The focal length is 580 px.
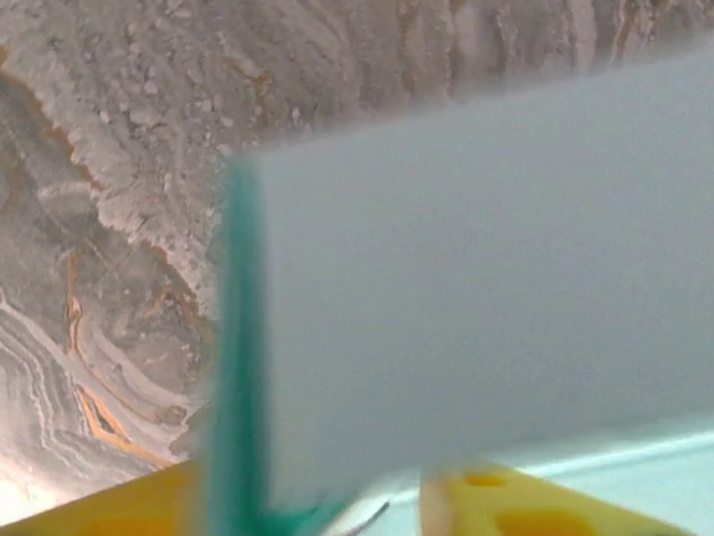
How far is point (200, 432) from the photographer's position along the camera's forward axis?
0.17 m

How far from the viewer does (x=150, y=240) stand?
0.494 ft

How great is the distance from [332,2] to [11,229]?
0.10 m

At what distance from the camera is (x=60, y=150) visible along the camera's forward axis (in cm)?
13.4

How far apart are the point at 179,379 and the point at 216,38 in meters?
0.10

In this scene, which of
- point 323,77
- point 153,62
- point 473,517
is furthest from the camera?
point 323,77

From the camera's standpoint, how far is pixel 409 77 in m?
0.17

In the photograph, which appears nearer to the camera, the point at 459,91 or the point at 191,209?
the point at 191,209

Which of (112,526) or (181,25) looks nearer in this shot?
(112,526)

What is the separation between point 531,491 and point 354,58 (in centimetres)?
12.9

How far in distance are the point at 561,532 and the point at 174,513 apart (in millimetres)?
47

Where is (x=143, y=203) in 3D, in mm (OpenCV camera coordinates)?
(-56, -17, 147)

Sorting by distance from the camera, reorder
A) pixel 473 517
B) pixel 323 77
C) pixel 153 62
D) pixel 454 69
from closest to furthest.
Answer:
pixel 473 517 < pixel 153 62 < pixel 323 77 < pixel 454 69

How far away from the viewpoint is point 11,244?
0.441 ft

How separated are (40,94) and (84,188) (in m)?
0.02

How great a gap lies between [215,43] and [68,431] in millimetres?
111

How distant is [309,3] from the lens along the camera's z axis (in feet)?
0.51

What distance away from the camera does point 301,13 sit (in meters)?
0.15

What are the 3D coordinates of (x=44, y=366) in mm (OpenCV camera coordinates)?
(-82, 26, 146)

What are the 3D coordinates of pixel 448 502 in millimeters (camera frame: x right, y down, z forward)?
(11, 29, 71)

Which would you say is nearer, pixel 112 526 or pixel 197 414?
pixel 112 526

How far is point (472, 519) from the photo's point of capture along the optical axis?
67 mm

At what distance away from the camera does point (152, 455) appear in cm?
16.7
